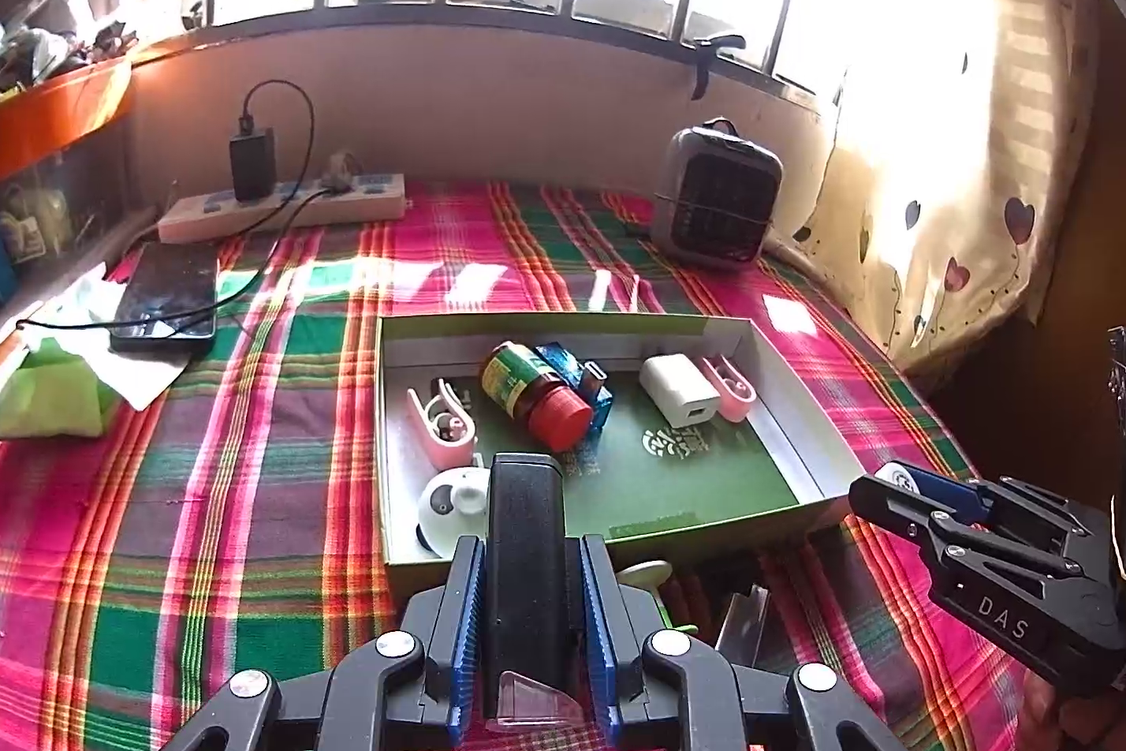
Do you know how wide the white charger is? Around 1.8 inches.
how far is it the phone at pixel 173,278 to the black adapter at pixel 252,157 Around 6.3 inches.
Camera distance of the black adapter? Around 13.9 inches.
